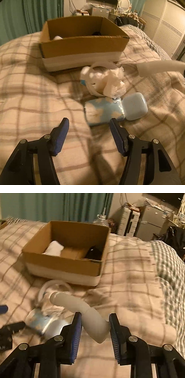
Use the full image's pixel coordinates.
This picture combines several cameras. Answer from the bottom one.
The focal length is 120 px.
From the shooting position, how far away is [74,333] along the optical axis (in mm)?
83

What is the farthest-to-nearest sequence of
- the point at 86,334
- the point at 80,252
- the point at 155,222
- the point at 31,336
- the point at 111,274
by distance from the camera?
the point at 155,222 > the point at 80,252 > the point at 111,274 > the point at 31,336 > the point at 86,334

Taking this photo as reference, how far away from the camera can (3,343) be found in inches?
4.45

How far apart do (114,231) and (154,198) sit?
1.06m

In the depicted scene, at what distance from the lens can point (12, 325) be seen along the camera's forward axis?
163mm

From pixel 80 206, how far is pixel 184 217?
6.831ft

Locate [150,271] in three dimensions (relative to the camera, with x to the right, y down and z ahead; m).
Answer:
(0.176, -0.043, 0.327)

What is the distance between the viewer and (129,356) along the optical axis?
0.207 ft

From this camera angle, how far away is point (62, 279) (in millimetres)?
321

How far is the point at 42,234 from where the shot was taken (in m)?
0.35

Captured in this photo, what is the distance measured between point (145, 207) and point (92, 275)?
1.86m

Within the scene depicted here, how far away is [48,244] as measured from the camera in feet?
1.36

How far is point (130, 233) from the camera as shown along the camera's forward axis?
178.7 cm

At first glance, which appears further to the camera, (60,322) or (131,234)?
(131,234)

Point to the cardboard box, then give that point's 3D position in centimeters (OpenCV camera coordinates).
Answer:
(65,268), at (-6.7, -4.3, 28.4)

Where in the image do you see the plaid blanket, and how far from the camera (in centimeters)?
(134, 291), 28.0 centimeters

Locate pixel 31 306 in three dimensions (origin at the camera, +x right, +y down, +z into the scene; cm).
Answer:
(-16.1, 5.6, 28.0)

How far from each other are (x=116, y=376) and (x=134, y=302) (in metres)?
0.17

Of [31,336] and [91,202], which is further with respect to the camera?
[91,202]
